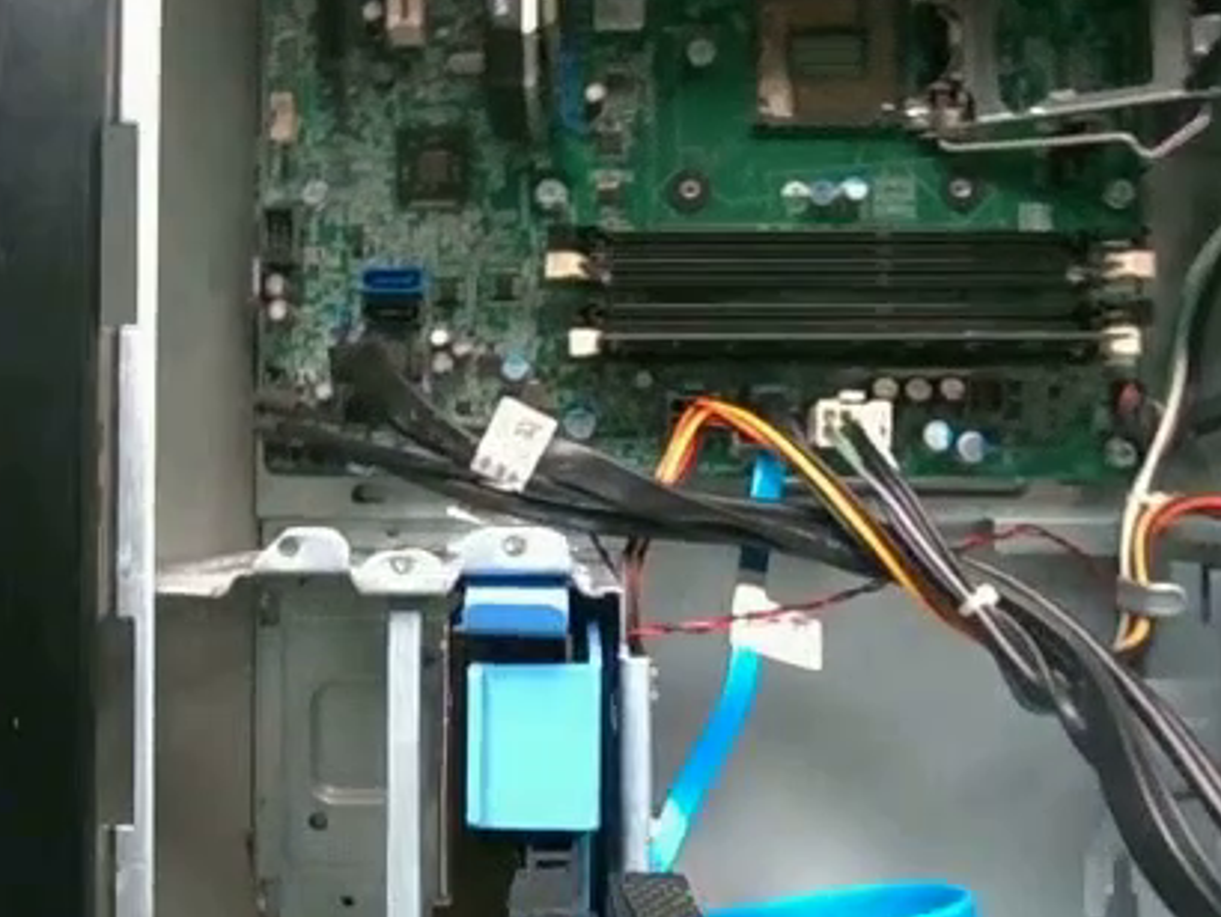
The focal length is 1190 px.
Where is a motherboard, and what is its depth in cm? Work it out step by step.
Position in the image: (751, 69)
Edge pixels: (266, 111), (1204, 111)
Size in pixels = 1204 - 266 = 938 px
Real size ≈ 24.8 cm
Distance from the camera = focal length × real size / size in pixels = 1190 × 24.8 / 938 = 31.5 cm
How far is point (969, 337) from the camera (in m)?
0.294
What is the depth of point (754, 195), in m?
0.328
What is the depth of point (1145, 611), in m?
0.294
